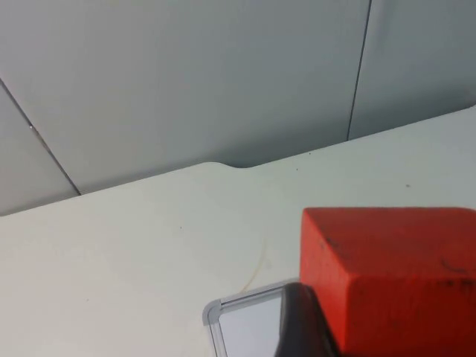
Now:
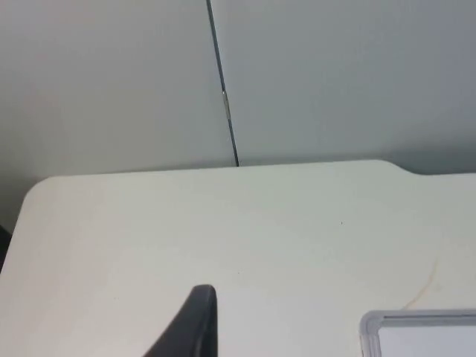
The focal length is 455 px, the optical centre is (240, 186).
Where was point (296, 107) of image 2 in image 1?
[111, 128]
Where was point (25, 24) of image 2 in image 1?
out of view
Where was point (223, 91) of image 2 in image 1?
[30, 126]
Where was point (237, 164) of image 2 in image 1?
[78, 193]
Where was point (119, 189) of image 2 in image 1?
out of view
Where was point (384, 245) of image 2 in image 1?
[220, 239]
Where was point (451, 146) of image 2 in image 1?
[269, 137]
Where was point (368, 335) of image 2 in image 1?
[210, 325]
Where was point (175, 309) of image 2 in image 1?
[22, 351]
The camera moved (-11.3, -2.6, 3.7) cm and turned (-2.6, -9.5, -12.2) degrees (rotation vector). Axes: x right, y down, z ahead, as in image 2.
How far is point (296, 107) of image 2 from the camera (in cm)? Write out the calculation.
Match in image 1: (111, 128)
Lens distortion: small
With the camera's turn undone = (111, 128) rotated by (2.6, 9.5, 12.2) degrees = (205, 91)
Shift in x = 205 - 296 = -91 px
Pixels from centre = 205 - 240 = -35 px
Depth = (focal length * move right - pixels from centre * move ahead) / shift = (455 * (-11.3) - (-35) * 3.7) / (-91) = (-5141.5 - (-129.5)) / (-91) = -5012 / (-91) = 55.1 cm
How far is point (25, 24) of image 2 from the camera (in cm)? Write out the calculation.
Match in image 1: out of view, so can't triangulate
Estimated depth: about 45.6 cm
